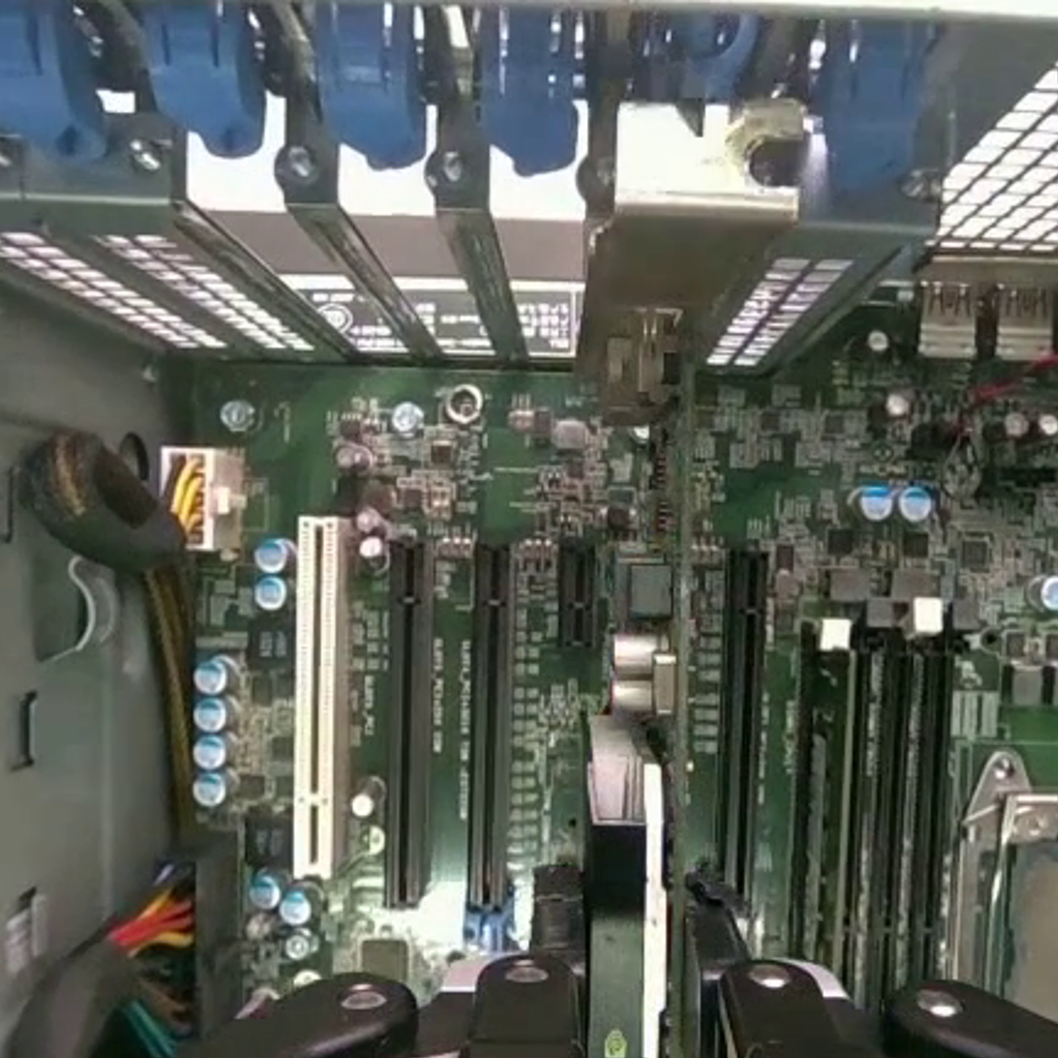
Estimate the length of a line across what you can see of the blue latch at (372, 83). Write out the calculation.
Real span ≈ 1.2 cm
Edge pixels: (320, 88), (420, 79)
Apparent span = √((420 - 320)² + (88 - 79)²) = 100 px
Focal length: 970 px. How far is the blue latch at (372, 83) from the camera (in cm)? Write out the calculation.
Depth = focal length · real span / apparent span = 970 · 1.2 / 100 = 11.6 cm
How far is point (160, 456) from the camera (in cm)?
23.4
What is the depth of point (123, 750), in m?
0.219
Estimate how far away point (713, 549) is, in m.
0.239
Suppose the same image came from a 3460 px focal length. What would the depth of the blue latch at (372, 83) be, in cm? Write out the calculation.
Depth = focal length · real span / apparent span = 3460 · 1.2 / 100 = 41.5 cm
